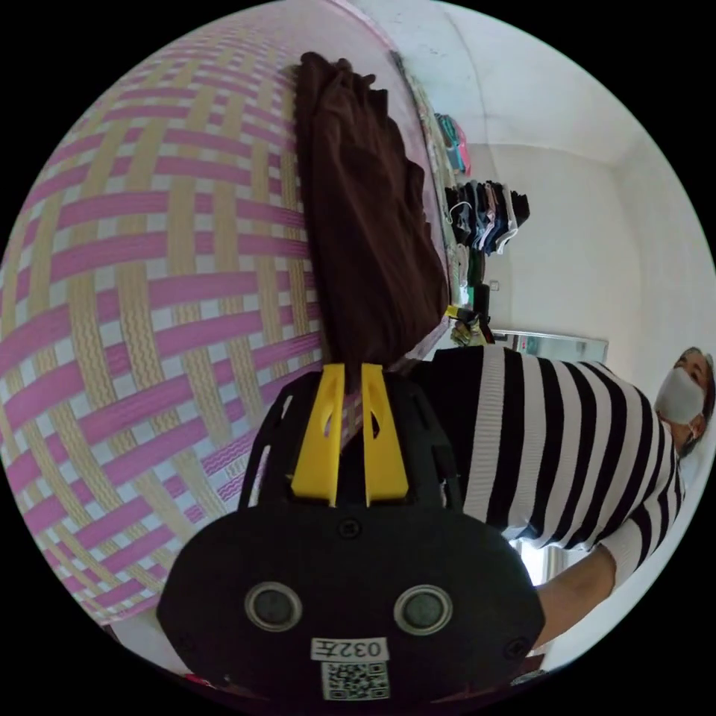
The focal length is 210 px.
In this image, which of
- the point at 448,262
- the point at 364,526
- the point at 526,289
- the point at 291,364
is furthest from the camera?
the point at 526,289

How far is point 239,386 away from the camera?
13.2 cm

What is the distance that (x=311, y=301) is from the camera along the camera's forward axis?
0.182m

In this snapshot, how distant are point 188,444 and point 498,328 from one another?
2.653 meters

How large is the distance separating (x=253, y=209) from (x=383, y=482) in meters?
0.184

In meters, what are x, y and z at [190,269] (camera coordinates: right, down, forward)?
(-0.100, -0.056, 0.091)

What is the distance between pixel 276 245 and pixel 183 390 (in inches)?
4.84

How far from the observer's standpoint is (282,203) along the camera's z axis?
136 millimetres

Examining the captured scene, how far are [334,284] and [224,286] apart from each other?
0.315 ft

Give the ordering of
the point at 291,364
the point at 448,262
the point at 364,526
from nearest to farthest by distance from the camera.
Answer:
the point at 364,526, the point at 291,364, the point at 448,262

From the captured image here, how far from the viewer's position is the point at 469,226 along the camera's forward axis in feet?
2.896

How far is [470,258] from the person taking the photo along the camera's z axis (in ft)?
3.113

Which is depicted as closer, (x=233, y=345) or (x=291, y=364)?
(x=233, y=345)

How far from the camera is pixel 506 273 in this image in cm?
185.1

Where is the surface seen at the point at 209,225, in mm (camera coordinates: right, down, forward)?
(-95, -88, 93)

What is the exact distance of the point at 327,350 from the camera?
0.691ft

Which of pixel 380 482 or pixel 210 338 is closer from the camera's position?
pixel 380 482

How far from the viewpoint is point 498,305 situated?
201.8cm

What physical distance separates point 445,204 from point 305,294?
110.3 centimetres

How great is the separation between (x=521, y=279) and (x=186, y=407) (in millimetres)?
2674

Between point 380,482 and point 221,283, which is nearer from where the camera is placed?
point 380,482

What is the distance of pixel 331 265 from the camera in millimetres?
175

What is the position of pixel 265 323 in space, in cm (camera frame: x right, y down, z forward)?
(-7.1, -3.1, 14.5)
